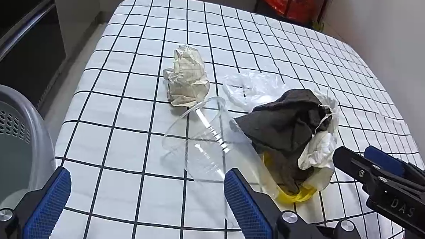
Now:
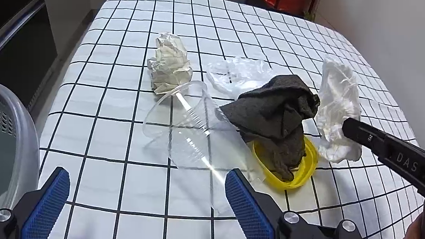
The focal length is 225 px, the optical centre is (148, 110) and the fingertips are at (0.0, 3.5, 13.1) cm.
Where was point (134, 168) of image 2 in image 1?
[151, 180]
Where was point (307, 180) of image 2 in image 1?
[313, 194]
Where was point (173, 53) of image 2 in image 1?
[191, 66]
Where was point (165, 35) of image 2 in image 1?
[183, 46]
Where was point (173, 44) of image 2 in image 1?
[191, 56]
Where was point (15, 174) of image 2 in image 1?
[31, 182]
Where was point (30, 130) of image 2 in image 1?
[45, 137]
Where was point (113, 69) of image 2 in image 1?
[128, 78]
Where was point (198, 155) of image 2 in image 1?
[214, 168]
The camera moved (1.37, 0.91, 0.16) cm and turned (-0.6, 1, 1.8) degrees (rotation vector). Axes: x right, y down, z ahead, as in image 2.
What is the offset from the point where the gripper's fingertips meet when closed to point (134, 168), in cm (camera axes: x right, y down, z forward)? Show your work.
Match in image 1: (151, 180)
Lens distortion: small
With the camera's turn undone = (151, 180) rotated by (0.6, -1, -1.8) degrees = (149, 177)
Disparity in x = 149 - 134 = 15 px
Pixels from centre = 149 - 148 = 1 px
Depth = (focal length · move right - pixels from centre · move ahead) / disparity = (225 · 1.37 - 1 · 0.16) / 15 = (308.25 - 0.16) / 15 = 308.09 / 15 = 20.5 cm
Right of the camera ≈ -1.3 cm
Down from the camera ≈ 5.5 cm
From the fingertips = (right, down, depth) - fingertips = (-1.3, 5.5, 20.5) - (0.0, 3.5, 13.1) = (-1.3, 2.0, 7.4) cm
Between the fingers? no
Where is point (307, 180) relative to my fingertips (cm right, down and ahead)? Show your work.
Match in image 1: (313, 194)
Lens distortion: too large to triangulate
Estimated depth ≈ 16.8 cm
Right of the camera ≈ 15.2 cm
Down from the camera ≈ 6.8 cm
From the fingertips = (right, down, depth) - fingertips = (15.2, 6.8, 16.8) - (0.0, 3.5, 13.1) = (15.2, 3.3, 3.7) cm
Between the fingers? no
